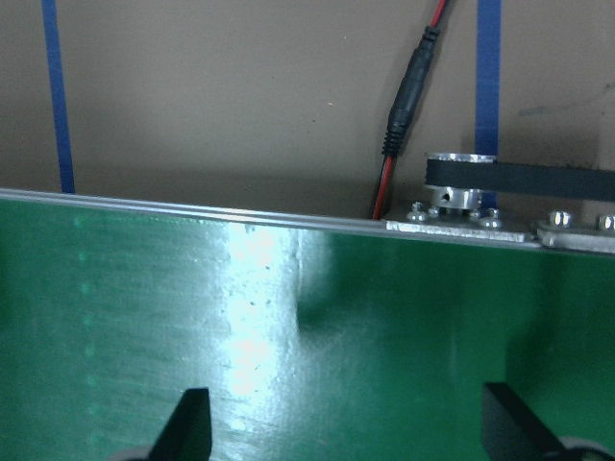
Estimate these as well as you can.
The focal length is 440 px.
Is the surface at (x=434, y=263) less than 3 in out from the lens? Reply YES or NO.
NO
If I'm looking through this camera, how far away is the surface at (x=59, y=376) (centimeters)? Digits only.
22.0
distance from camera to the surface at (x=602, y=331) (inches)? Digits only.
5.7
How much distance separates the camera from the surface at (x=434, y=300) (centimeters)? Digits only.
15.8
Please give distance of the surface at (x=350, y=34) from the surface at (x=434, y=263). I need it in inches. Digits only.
4.9
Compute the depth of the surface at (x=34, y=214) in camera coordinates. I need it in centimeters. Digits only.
20.7
